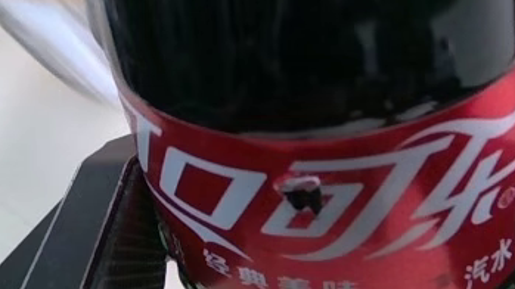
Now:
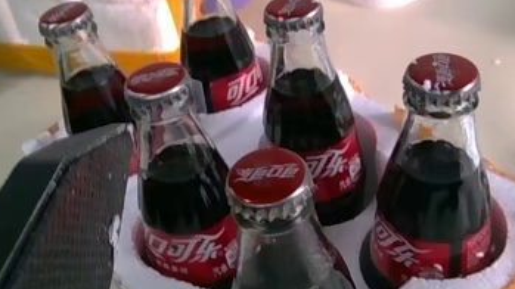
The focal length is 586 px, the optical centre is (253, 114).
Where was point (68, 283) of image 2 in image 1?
on the gripper
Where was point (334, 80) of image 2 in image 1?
out of view
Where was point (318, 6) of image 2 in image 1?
out of view
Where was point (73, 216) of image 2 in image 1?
on the gripper
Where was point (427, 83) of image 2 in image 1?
out of view
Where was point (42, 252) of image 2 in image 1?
on the gripper
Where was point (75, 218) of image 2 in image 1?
on the gripper
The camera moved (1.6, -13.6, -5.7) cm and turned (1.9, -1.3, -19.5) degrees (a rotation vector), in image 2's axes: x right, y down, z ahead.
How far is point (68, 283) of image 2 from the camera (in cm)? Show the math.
In image 1: it moves with the camera, so can't triangulate
Depth ≈ 7.3 cm
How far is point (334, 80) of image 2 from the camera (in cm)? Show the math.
In image 1: out of view, so can't triangulate
Depth ≈ 29.1 cm
